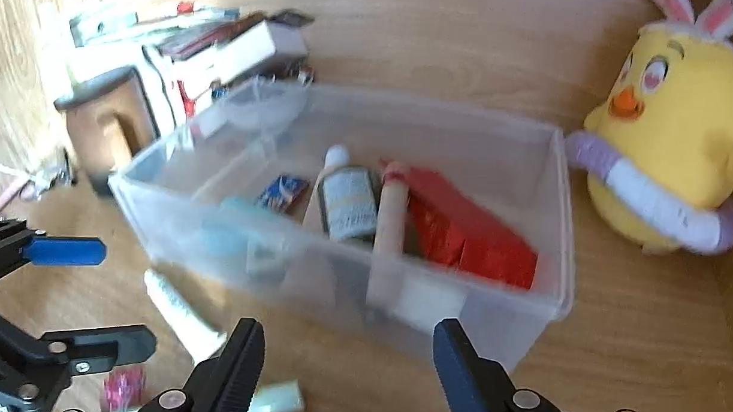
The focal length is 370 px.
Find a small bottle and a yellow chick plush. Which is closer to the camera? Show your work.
Small bottle: pixel (347, 188), depth ≈ 22.1 cm
Yellow chick plush: pixel (644, 142), depth ≈ 17.5 cm
Depths: 17.5 < 22.1
Answer: yellow chick plush
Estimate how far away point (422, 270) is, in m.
0.14
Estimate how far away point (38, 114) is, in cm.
36.5
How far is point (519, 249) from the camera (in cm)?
18.2
